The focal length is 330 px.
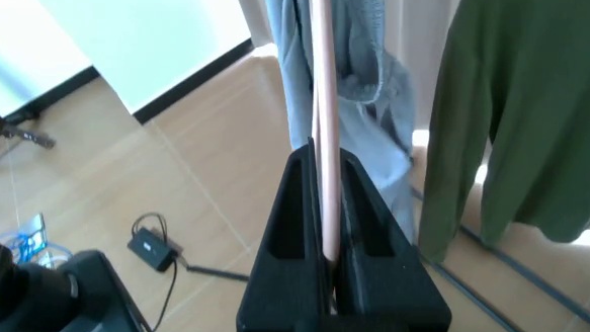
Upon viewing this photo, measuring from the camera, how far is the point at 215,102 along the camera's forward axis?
181.4 cm

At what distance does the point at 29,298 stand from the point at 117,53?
1775mm

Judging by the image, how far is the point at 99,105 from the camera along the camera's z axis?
221.1 cm

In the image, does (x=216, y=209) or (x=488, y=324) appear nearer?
(x=488, y=324)

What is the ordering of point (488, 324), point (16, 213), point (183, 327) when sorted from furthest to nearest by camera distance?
point (16, 213) → point (183, 327) → point (488, 324)

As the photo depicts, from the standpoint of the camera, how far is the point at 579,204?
1.665 ft

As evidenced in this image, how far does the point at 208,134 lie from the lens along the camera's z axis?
66.63 inches

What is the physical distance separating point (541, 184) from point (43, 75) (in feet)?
9.849

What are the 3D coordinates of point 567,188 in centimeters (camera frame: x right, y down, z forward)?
(41.9, 3.5, 50.0)

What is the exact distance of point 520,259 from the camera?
0.909m

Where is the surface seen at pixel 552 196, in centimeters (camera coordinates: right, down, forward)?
(41.7, 5.0, 52.8)

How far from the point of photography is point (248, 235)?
1285mm

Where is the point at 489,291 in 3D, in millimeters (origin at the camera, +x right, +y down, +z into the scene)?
(530, 341, 887)

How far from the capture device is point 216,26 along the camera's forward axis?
1.980m

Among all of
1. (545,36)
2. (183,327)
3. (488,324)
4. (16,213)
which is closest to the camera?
(545,36)

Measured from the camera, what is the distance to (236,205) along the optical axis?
138.5 cm

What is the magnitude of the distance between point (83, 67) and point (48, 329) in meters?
2.646

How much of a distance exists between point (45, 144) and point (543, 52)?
8.523ft

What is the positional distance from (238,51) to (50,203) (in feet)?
4.483

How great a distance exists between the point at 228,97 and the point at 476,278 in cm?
141.9

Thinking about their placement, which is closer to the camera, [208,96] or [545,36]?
[545,36]

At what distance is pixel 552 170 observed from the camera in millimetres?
489

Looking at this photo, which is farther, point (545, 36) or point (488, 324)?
point (488, 324)
